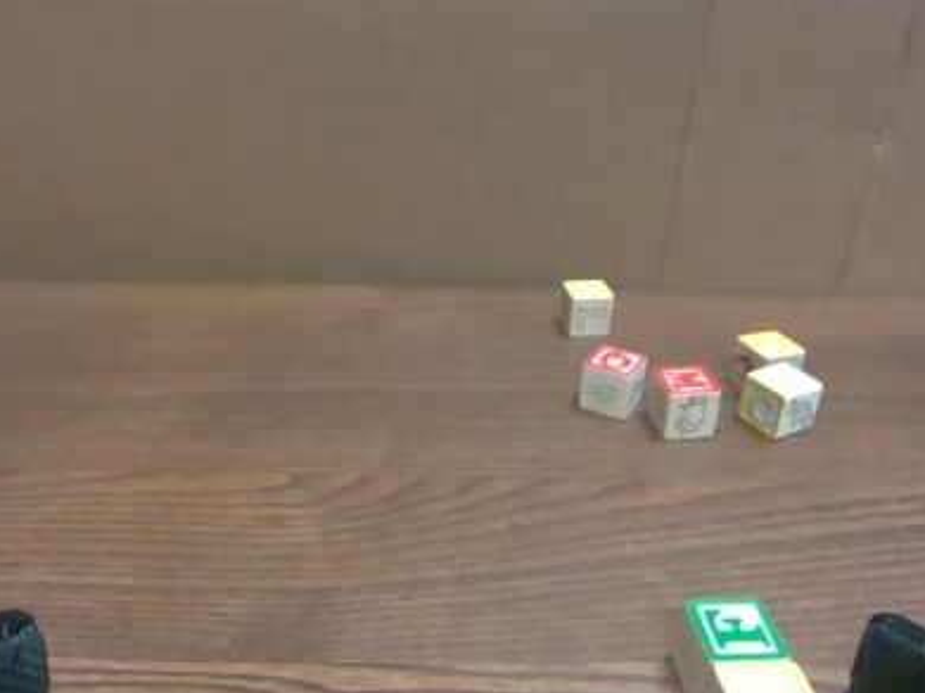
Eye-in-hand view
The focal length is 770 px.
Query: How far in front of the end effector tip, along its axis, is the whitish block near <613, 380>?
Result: 330mm
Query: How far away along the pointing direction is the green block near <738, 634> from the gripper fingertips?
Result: 137mm
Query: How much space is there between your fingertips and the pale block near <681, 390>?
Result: 354mm
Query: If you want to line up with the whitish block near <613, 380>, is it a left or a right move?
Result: right
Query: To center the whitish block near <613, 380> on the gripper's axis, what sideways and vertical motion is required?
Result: 99mm to the right, 122mm down
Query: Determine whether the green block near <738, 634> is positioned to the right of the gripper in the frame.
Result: yes
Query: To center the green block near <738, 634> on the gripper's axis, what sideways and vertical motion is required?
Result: 107mm to the right, 129mm down
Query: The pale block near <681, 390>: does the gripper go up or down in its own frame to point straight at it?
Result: down
